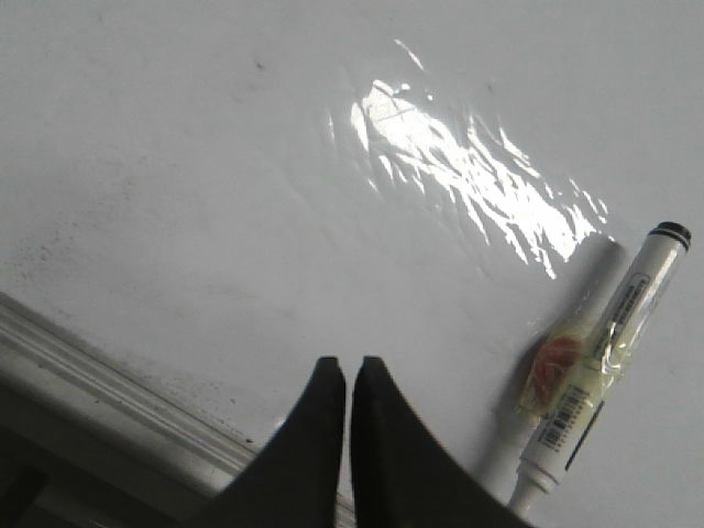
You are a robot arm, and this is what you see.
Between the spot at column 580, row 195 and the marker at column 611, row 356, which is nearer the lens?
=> Of the marker at column 611, row 356 and the spot at column 580, row 195, the lower depth value goes to the marker at column 611, row 356.
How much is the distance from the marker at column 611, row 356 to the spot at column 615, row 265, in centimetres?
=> The spot at column 615, row 265 lies at a distance from the marker at column 611, row 356 of about 5.4 centimetres.
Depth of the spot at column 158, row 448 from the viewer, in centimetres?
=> Along the camera's viewing axis, the spot at column 158, row 448 is 16.3 centimetres out.
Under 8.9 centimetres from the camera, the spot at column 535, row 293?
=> no
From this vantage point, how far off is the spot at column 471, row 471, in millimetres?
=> Measured from the camera, the spot at column 471, row 471 is 200 millimetres away.
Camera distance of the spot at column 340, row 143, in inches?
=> The spot at column 340, row 143 lies at roughly 7.9 inches from the camera.
